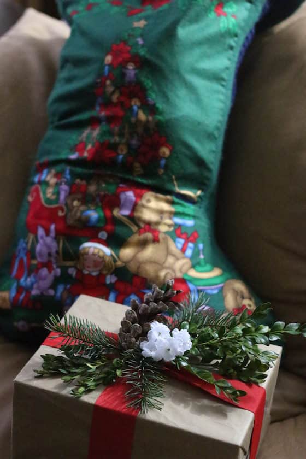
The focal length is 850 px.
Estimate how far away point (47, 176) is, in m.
0.866
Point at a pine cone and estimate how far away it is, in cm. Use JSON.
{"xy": [145, 315], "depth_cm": 69.0}
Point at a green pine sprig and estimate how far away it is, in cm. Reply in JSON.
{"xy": [81, 336], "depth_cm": 69.4}
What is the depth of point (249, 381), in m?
0.678
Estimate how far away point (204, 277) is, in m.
0.810
